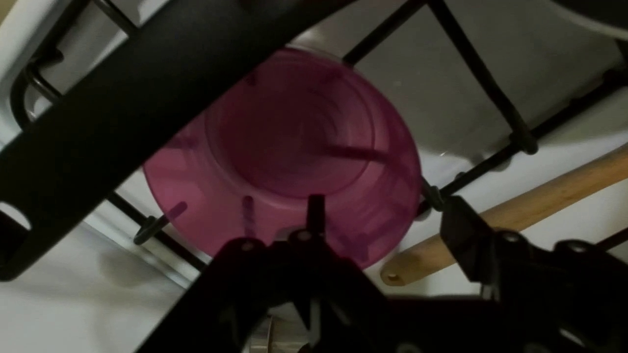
Q1. Is the point at column 185, row 249 less than 40 centimetres from the camera?
A1. yes

Q2. Which one is closer up, the point at column 168, row 79 or the point at column 35, row 76?
A2. the point at column 168, row 79

Q3. camera to the point at column 233, row 323 distance pls
Use centimetres. Round it. Don't use digits.
A3. nine centimetres

Q4. Tell me how far into the scene the point at column 170, row 86 sits, measured from the camera. Use centimetres. Round it. Don't use digits.
A4. ten centimetres

Q5. Please tell me the depth of the point at column 2, row 69 as seen from the camera. Use centimetres. Round it. Don't use digits.
A5. twenty centimetres

Q6. Determine the distance from the point at column 35, row 76 to the point at column 170, row 86. Use centimetres. Round it. Don't use digits.
A6. sixteen centimetres

Q7. From where this photo was taken, how far away is the point at column 6, row 36 in centimetres? Round it. Don't use digits.
A7. nineteen centimetres

